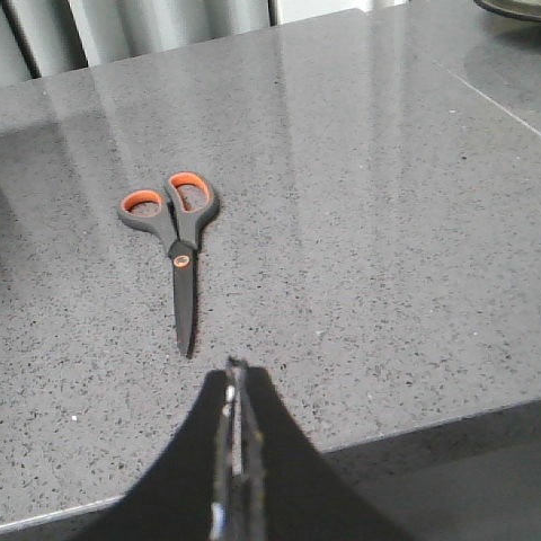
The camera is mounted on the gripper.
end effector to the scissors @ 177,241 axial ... 0.28 metres
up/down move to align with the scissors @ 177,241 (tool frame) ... 0.06 metres down
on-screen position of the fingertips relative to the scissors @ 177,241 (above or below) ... below
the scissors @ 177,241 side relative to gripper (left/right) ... left
